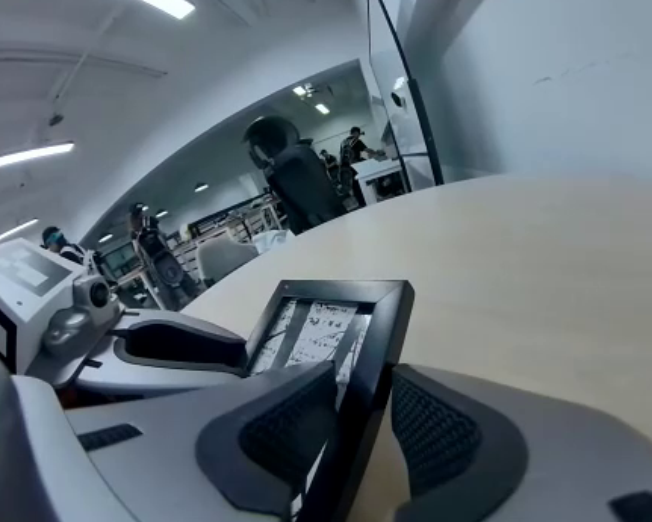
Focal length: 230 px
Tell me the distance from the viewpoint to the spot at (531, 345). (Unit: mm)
The depth is 115 mm.
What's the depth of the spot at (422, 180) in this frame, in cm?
Looks like 253.8 cm.
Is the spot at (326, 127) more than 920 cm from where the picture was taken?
nope
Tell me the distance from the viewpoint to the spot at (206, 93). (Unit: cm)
270.6 cm or so.
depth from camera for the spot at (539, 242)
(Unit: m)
Somewhere near 0.199 m.
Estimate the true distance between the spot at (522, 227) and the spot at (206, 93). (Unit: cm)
Somewhere around 397.5 cm.
